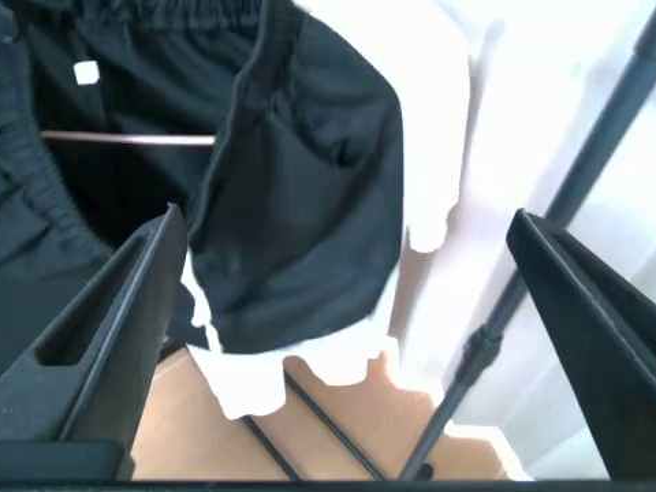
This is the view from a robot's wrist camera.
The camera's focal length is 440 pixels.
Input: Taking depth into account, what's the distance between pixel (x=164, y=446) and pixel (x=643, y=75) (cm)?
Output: 127.8
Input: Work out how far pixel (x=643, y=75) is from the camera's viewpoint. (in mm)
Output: 261
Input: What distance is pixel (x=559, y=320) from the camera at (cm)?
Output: 12.4
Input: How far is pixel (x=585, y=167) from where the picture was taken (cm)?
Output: 30.1
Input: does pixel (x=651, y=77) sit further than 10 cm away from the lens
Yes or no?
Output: yes
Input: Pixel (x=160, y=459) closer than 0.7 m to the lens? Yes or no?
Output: no
